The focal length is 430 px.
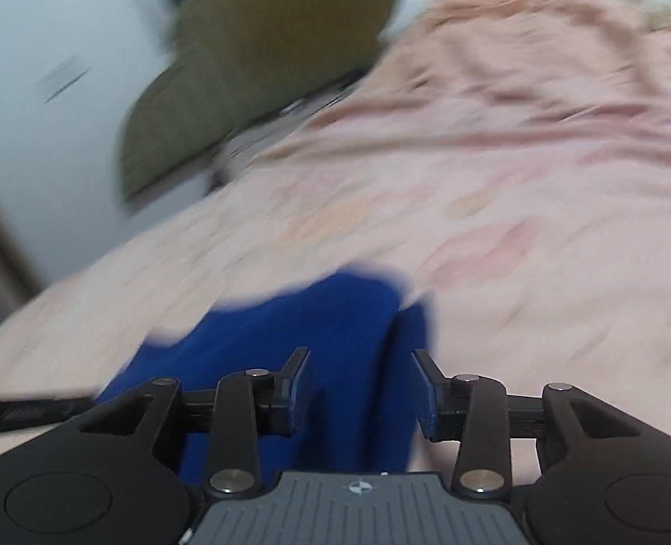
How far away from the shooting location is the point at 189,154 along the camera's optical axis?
55.36 inches

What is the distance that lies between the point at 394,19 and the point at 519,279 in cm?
71.3

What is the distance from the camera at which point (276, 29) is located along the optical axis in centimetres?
133.0

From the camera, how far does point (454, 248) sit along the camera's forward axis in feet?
0.92

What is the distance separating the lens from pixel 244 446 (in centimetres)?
6.8

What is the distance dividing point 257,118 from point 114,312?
113.2cm

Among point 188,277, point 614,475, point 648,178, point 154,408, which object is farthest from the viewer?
point 188,277

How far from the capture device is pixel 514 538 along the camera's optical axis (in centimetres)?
4.4

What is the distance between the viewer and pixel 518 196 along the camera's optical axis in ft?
0.95

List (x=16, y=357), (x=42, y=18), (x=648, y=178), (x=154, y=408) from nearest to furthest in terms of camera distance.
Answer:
(x=154, y=408) → (x=648, y=178) → (x=16, y=357) → (x=42, y=18)

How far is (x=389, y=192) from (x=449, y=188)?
66 mm

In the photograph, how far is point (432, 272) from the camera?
0.27 metres

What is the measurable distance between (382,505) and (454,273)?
21.9cm

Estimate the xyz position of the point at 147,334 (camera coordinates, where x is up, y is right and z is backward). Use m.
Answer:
(-0.063, -0.189, -0.394)

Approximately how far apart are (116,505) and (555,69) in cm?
57.0

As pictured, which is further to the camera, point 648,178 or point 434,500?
point 648,178

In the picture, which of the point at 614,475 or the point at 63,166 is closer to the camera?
the point at 614,475

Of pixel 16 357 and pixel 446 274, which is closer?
pixel 446 274

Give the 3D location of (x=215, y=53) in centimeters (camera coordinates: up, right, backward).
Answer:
(75.4, -43.0, -129.9)

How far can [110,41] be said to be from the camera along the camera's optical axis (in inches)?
47.29

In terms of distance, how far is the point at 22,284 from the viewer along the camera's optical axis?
3.779 ft

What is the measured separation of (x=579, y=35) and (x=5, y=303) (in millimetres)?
1983

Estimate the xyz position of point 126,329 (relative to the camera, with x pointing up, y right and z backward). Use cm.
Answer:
(-6.3, -23.0, -42.4)
